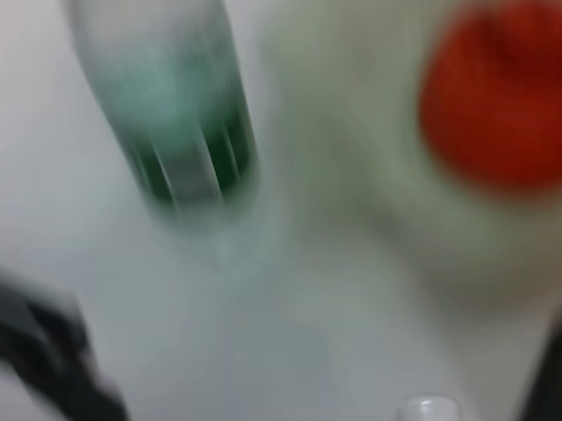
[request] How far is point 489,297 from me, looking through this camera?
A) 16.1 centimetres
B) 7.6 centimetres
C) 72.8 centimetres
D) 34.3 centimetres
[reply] D) 34.3 centimetres
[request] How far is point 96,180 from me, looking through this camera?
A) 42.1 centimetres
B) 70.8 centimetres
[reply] A) 42.1 centimetres
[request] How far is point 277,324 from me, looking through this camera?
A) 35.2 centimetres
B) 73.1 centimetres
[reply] A) 35.2 centimetres
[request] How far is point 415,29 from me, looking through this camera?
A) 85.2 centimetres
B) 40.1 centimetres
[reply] B) 40.1 centimetres
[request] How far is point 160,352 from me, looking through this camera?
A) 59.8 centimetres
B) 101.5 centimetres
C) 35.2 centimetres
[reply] C) 35.2 centimetres
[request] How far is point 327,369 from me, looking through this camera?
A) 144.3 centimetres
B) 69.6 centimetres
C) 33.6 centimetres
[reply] C) 33.6 centimetres
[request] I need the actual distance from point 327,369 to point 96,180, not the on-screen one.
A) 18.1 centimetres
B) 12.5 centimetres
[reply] A) 18.1 centimetres
